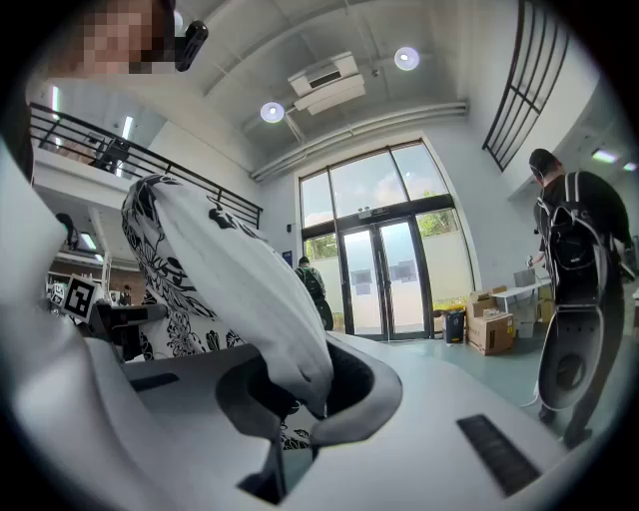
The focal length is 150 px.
Which is the closer of the two, the spot at <408, 205> or the spot at <283, 157>? Use a full sentence.
Answer: Of the spot at <408, 205> and the spot at <283, 157>, the shallower in depth is the spot at <408, 205>.
What's the depth to the spot at <396, 221>? Use a full sentence.
Answer: The depth of the spot at <396, 221> is 2.73 meters.
How far back from the lens is the spot at <399, 146>? Use a full sentence.
Answer: The depth at the spot at <399, 146> is 2.83 meters.
What depth does the camera see the spot at <382, 228> at? Use a full sentence.
Answer: The distance between the lens and the spot at <382, 228> is 2.84 meters.
distance camera the spot at <415, 141>
Use a full sentence.
Answer: The depth at the spot at <415, 141> is 2.66 meters.
Range to the spot at <383, 150>? Use a full sentence.
Answer: In this image, the depth of the spot at <383, 150> is roughly 3.00 meters.
